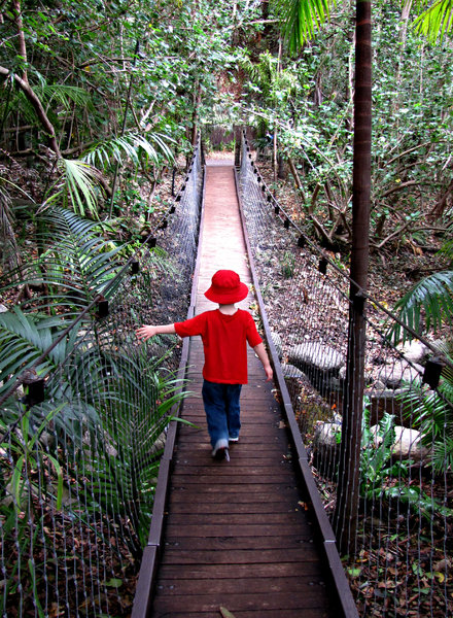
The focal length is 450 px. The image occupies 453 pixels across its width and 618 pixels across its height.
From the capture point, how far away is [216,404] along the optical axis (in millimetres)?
2203

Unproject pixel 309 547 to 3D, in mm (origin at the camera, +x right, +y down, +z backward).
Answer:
(329, 946, -1798)

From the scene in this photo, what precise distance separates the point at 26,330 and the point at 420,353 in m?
4.57

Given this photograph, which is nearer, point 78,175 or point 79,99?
point 78,175

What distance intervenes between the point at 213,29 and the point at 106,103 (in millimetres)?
3225

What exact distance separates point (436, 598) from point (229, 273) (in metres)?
1.75

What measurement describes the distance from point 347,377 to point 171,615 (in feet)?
3.79

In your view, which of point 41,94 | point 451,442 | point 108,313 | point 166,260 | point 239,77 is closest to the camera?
point 108,313

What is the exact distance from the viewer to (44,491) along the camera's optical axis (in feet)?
7.14

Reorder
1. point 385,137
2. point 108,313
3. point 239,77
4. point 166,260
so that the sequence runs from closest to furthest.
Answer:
1. point 108,313
2. point 166,260
3. point 385,137
4. point 239,77

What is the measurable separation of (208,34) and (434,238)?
16.3 ft

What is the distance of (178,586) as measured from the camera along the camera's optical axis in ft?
5.28

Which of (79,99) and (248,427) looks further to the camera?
(79,99)

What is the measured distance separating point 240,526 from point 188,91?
573cm

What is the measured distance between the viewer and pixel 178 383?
2.91m

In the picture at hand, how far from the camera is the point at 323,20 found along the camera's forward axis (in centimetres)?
222

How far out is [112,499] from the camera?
170 cm

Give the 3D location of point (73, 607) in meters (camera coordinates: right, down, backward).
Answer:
(-0.64, 1.24, -1.88)

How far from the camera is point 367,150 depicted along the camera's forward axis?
1976 mm

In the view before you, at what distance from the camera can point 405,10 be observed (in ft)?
21.0

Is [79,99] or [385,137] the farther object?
[385,137]

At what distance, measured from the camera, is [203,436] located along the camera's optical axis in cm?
246

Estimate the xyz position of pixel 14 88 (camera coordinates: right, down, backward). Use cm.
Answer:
(-138, -144, -295)
